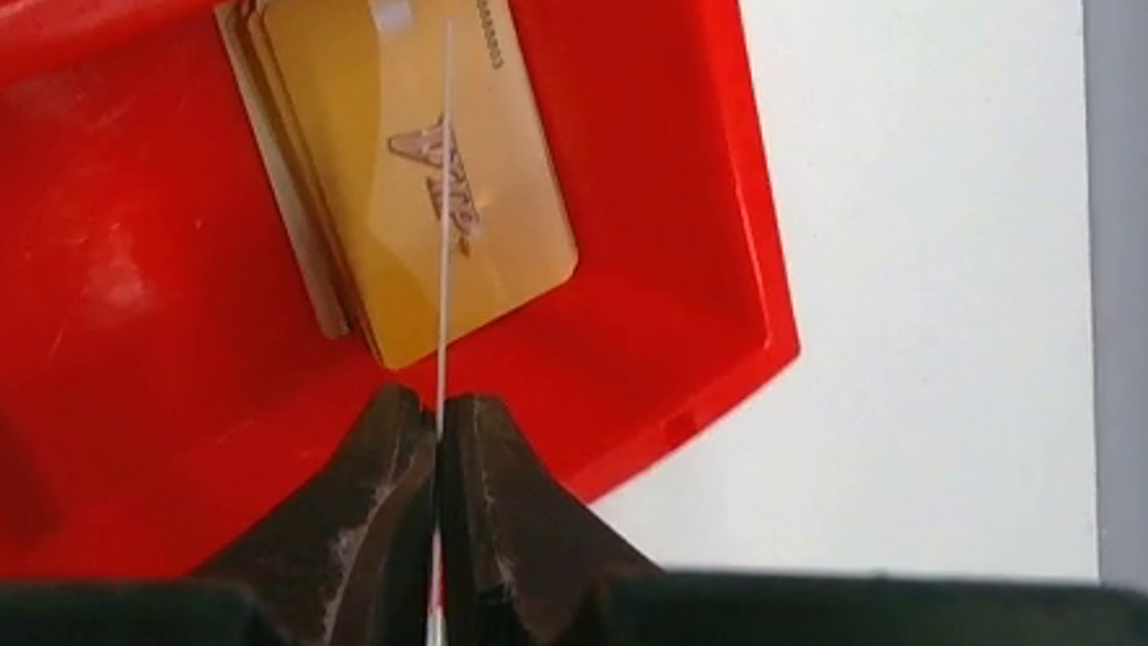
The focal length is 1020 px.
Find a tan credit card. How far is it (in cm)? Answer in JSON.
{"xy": [348, 37], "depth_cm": 20.6}
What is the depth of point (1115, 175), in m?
0.394
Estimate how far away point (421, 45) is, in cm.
21.4
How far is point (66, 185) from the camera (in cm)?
20.2
